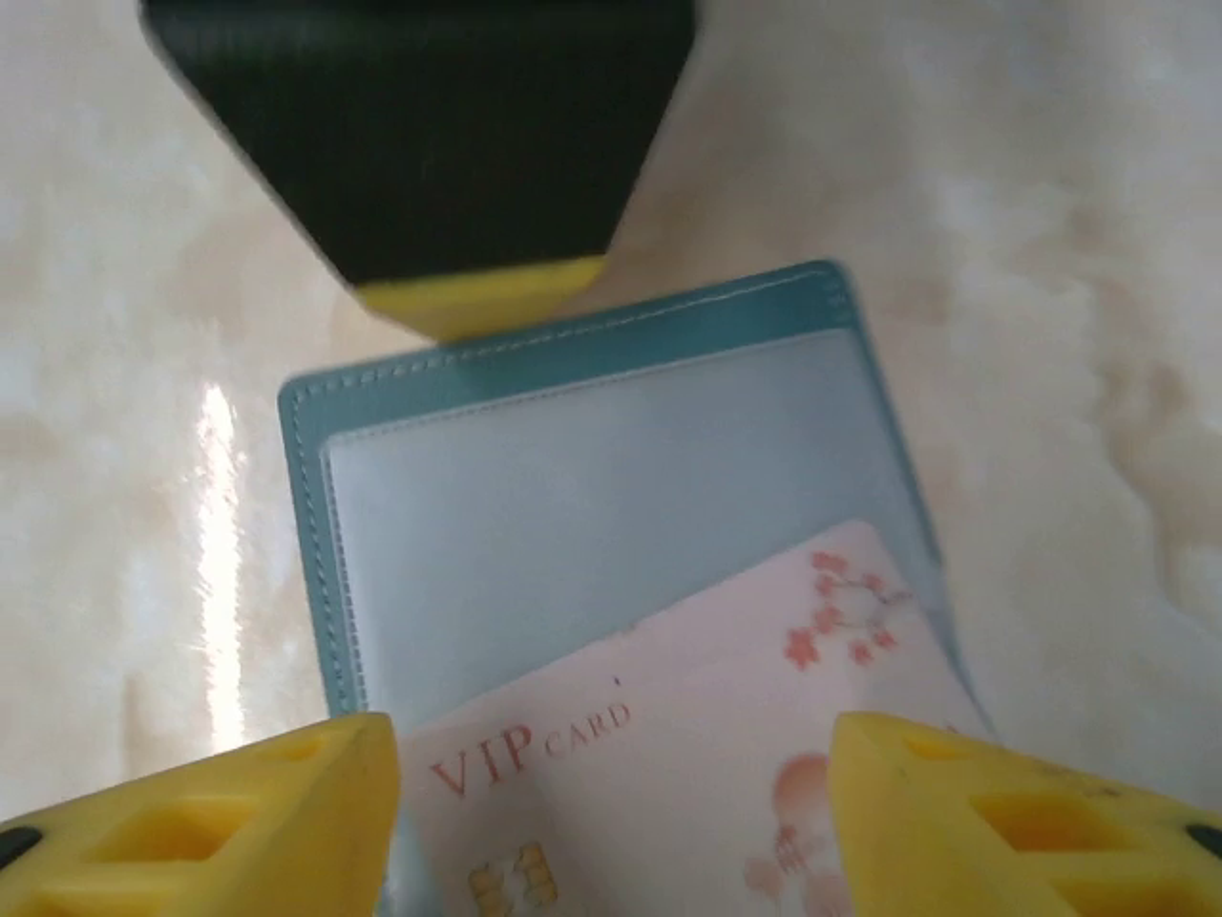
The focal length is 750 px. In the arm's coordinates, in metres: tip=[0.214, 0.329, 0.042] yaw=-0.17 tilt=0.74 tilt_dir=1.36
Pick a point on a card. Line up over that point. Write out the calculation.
Card: at (707, 707)
Going straight down, the gripper lands at: (606, 735)
Gap right in the image ≈ 0.018 m
Gap up in the image ≈ 0.004 m
Image right, in the arm's axes = (cos(yaw), sin(yaw)) = (cos(-0.17), sin(-0.17)) = (0.986, -0.169)
Image up, in the arm's axes = (-sin(yaw), cos(yaw)) = (0.169, 0.986)
Move = gap right * image right + gap up * image up = 0.018 * (0.986, -0.169) + 0.004 * (0.169, 0.986) = (0.018, 0.001) m
New position = tip + move = (0.214, 0.329) + (0.018, 0.001) = (0.232, 0.330) m
Length of the move = sqrt(0.018^2 + 0.001^2) = 0.018 m
Lined up before the move (within 0.02 m)? 0.018 < 0.02, so yes
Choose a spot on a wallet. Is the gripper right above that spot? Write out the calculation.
Wallet: at (573, 363)
Going straight down, the gripper lands at: (606, 735)
Gap right in the image ≈ -0.006 m
Gap up in the image ≈ 0.065 m
Image right, in the arm's axes = (cos(yaw), sin(yaw)) = (cos(-0.17), sin(-0.17)) = (0.986, -0.169)
Image up, in the arm's axes = (-sin(yaw), cos(yaw)) = (0.169, 0.986)
Move = gap right * image right + gap up * image up = -0.006 * (0.986, -0.169) + 0.065 * (0.169, 0.986) = (0.005, 0.065) m
New position = tip + move = (0.214, 0.329) + (0.005, 0.065) = (0.219, 0.394) m
Length of the move = sqrt(0.005^2 + 0.065^2) = 0.065 m
Lined up (within 0.02 m)? 0.065 >= 0.02, so no
